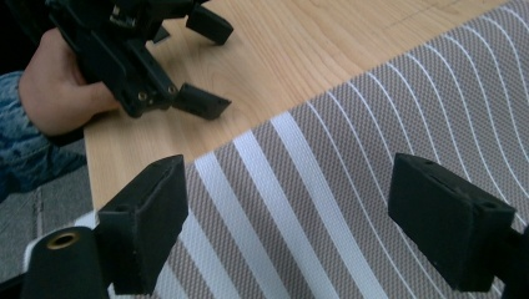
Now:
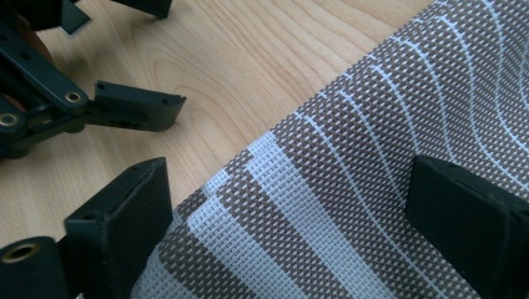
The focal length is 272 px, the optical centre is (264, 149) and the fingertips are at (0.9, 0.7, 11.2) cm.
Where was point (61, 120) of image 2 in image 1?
[164, 100]
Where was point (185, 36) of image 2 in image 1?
[236, 60]
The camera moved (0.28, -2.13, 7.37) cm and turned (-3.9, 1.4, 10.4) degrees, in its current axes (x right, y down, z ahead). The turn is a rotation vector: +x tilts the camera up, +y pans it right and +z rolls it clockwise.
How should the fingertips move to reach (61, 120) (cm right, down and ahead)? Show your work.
Match in image 1: (164, 100)
Lens distortion: small
Corrected for the turn = (164, 100) rotated by (3.9, -1.4, -10.4) degrees = (146, 100)
Parallax in x = 146 - 61 = 85 px
Pixels from centre = 146 - 264 = -118 px
Depth = (focal length · move right - pixels from centre · move ahead) / parallax = (272 · 0.28 - (-118) · 7.37) / 85 = (76.16 - (-869.66)) / 85 = 945.82 / 85 = 11.1 cm
Right of the camera = (x - centre x) · depth / focal length = (61 - 264) · 11.1 / 272 = -8.3 cm
Down from the camera = (y - centre y) · depth / focal length = (120 - 149) · 11.1 / 272 = -1.2 cm
From the fingertips = (right, down, depth) - fingertips = (-8.3, -1.2, 11.1) - (0.9, 0.7, 11.2) = (-9.2, -1.9, -0.1) cm
Between the fingers? no
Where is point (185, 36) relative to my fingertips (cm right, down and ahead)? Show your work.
Match in image 1: (236, 60)
Lens distortion: small
Corrected for the turn = (236, 60) rotated by (3.9, -1.4, -10.4) degrees = (211, 46)
Parallax in x = 211 - 185 = 26 px
Pixels from centre = 211 - 264 = -53 px
Depth = (focal length · move right - pixels from centre · move ahead) / parallax = (272 · 0.28 - (-53) · 7.37) / 26 = (76.16 - (-390.61)) / 26 = 466.77 / 26 = 18.0 cm
Right of the camera = (x - centre x) · depth / focal length = (185 - 264) · 18.0 / 272 = -5.2 cm
Down from the camera = (y - centre y) · depth / focal length = (36 - 149) · 18.0 / 272 = -7.5 cm
From the fingertips = (right, down, depth) - fingertips = (-5.2, -7.5, 18.0) - (0.9, 0.7, 11.2) = (-6.1, -8.2, 6.8) cm
Between the fingers? no
